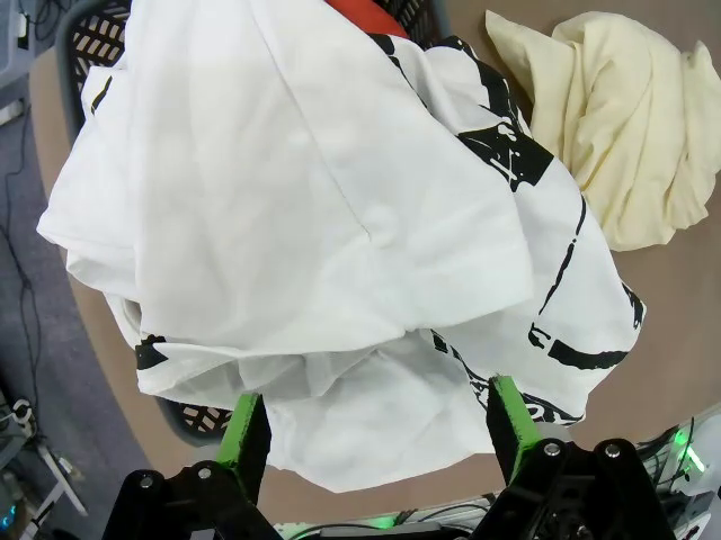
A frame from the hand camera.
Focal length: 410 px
### From this vantage point, how far off is the spot at pixel (416, 334)? [cm] Just the number.
19.6

### Is the distance from the camera to the spot at pixel (434, 23) smaller than the distance from the camera to the spot at pixel (444, 500)? True or false?
true

### What's the as-the-crow-flies distance from the spot at pixel (434, 23) to the spot at pixel (373, 408)? [cm] Just the number.
20.4

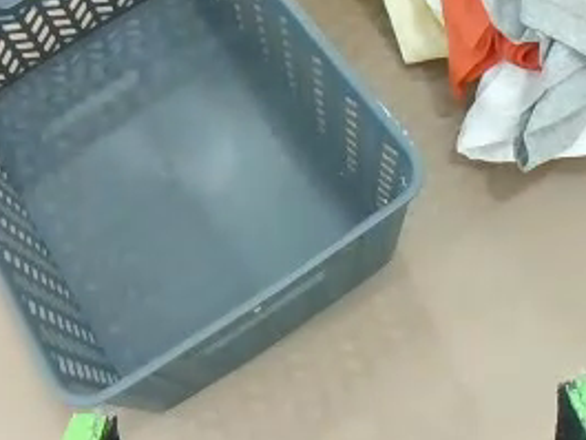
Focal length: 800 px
### From this vantage point, how far off is the spot at pixel (111, 231)? [cm] Just the number.
54.2

### Is the distance from the camera to the spot at pixel (452, 191) smaller than the distance from the camera to the spot at pixel (392, 189)? True or false?
false

### What's the as-the-crow-flies distance from the spot at pixel (452, 191) to the spot at pixel (111, 231)? [cm] Just the number.
23.3

